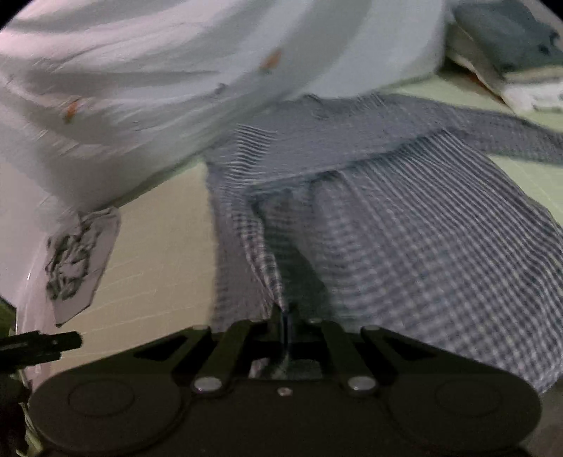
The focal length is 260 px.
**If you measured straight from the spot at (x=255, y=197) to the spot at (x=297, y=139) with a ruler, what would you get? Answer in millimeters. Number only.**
157

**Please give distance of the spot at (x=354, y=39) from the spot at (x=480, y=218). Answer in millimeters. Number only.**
475

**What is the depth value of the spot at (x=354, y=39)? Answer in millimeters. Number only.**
434

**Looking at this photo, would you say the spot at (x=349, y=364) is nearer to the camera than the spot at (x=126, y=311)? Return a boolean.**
true

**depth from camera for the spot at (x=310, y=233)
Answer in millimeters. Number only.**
307

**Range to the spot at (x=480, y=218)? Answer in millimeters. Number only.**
243

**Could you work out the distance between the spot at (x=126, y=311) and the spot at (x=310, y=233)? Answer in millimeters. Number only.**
315

